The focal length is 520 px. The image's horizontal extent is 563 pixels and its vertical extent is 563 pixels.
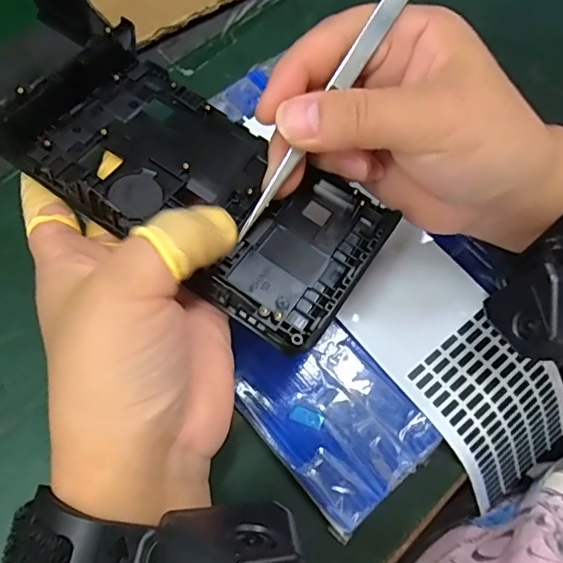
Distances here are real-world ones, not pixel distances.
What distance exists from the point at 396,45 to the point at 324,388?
0.469ft

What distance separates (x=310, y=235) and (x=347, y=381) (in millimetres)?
73

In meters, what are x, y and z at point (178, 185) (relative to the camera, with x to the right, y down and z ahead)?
(-0.042, -0.039, 0.210)

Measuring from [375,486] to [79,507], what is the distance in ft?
0.429

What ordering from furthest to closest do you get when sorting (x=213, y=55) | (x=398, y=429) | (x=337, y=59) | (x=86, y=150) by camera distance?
(x=213, y=55) → (x=398, y=429) → (x=86, y=150) → (x=337, y=59)

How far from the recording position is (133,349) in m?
0.143

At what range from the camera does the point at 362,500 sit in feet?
0.735

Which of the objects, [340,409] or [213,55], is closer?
[340,409]

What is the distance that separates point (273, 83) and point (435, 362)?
14.4 centimetres

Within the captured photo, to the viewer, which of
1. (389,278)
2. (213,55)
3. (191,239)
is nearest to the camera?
(191,239)

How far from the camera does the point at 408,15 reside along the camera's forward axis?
0.626 feet

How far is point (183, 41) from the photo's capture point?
0.322m

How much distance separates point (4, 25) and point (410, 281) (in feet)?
0.899

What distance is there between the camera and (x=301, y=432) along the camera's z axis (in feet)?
0.763

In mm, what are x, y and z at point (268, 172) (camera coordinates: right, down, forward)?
(-5, -41, 199)

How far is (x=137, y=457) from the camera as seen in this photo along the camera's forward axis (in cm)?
14.7

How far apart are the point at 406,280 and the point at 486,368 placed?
54 mm

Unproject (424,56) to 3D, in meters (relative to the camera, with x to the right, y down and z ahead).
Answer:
(0.049, -0.078, 0.187)

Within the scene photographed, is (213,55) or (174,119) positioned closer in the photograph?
(174,119)

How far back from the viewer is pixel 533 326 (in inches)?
8.02

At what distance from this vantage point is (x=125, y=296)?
14.4 cm

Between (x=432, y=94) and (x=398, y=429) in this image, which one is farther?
(x=398, y=429)

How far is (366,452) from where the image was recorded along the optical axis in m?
0.231
